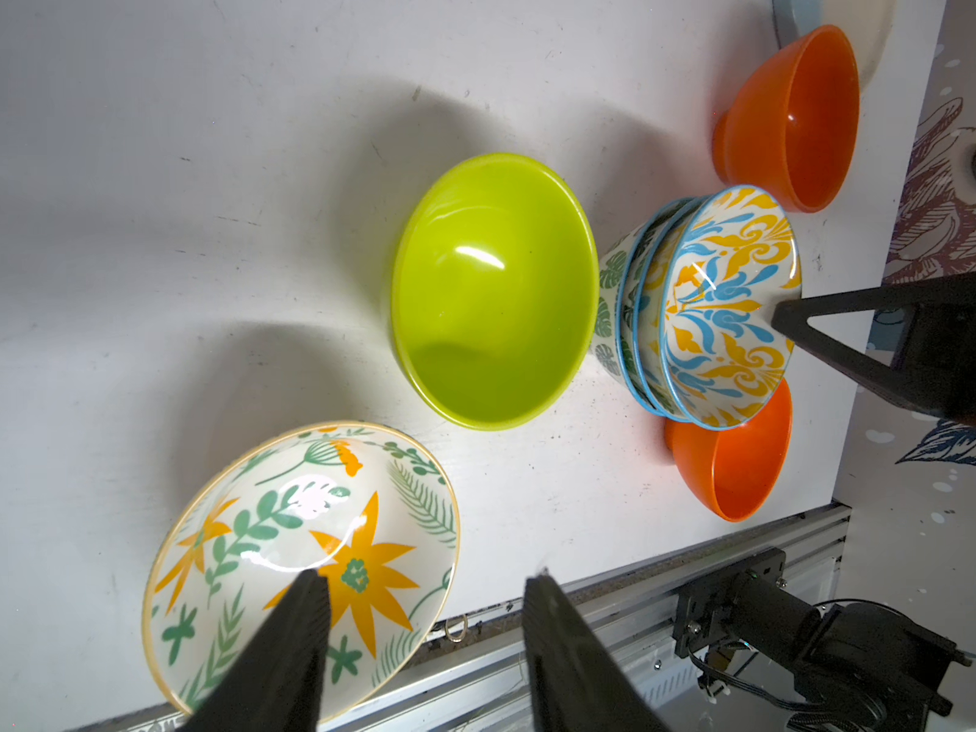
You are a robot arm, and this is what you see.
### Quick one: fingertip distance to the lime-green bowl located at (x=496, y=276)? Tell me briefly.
About 15.9 cm straight-line.

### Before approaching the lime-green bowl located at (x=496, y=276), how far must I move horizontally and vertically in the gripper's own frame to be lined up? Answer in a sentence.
It's 3.5 cm right and 2.6 cm up in the gripper's frame.

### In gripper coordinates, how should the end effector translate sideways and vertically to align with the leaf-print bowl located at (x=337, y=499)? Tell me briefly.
Shift 4.8 cm left and 6.5 cm down.

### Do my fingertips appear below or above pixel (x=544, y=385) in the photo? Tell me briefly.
In the photo, the fingertips are below pixel (x=544, y=385).

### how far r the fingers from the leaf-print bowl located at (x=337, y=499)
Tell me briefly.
approx 12.3 cm

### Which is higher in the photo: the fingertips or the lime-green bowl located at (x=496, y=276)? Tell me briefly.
In the photo, the lime-green bowl located at (x=496, y=276) appears higher than the fingertips.

